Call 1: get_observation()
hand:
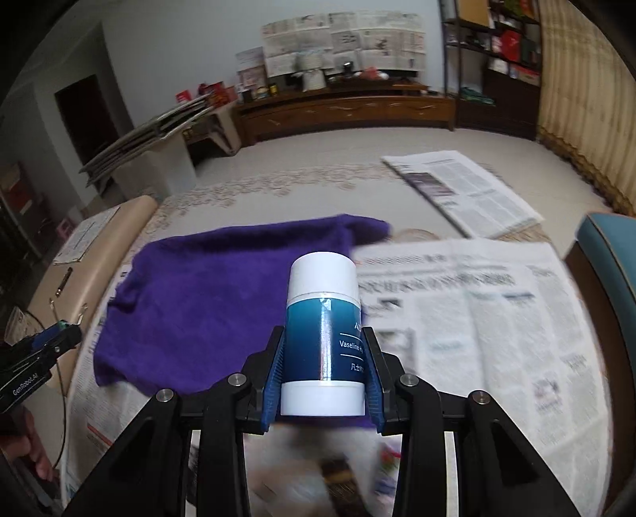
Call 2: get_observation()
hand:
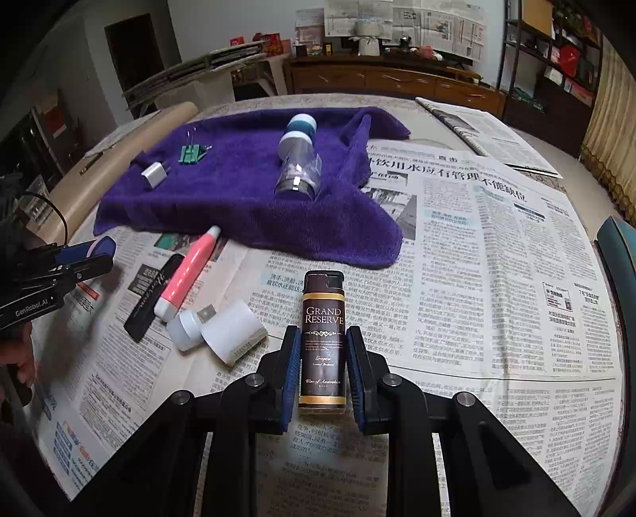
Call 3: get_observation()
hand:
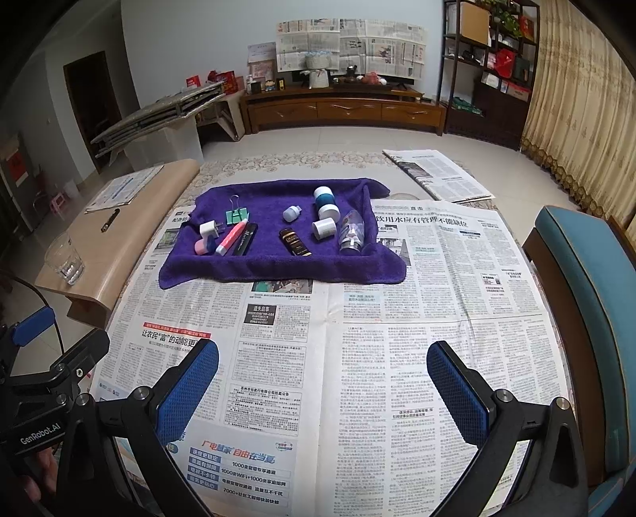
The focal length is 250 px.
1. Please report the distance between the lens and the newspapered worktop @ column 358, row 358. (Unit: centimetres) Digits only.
27.7
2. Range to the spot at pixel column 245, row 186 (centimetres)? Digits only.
46.9
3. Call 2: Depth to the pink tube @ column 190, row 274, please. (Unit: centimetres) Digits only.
16.4
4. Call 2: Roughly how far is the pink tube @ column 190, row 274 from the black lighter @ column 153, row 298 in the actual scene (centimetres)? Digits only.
3.8
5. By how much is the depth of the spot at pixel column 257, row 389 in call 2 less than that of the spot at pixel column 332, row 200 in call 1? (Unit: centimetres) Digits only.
30.5
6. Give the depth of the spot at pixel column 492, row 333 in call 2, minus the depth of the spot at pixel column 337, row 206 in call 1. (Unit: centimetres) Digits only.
-23.3
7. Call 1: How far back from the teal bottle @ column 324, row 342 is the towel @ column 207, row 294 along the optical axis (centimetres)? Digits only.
19.1
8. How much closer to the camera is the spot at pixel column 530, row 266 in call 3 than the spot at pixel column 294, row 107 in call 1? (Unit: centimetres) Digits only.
126.6
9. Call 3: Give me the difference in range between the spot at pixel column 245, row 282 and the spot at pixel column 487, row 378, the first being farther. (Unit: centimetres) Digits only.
11.5
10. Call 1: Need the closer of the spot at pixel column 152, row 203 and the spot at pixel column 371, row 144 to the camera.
spot at pixel column 152, row 203
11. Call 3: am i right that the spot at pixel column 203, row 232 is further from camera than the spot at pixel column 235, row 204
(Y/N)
N
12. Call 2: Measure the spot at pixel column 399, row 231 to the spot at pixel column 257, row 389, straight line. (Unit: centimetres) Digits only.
14.3
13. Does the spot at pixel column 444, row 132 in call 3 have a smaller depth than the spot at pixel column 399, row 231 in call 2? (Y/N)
N
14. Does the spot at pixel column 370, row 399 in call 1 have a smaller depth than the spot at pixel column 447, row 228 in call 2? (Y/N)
Y
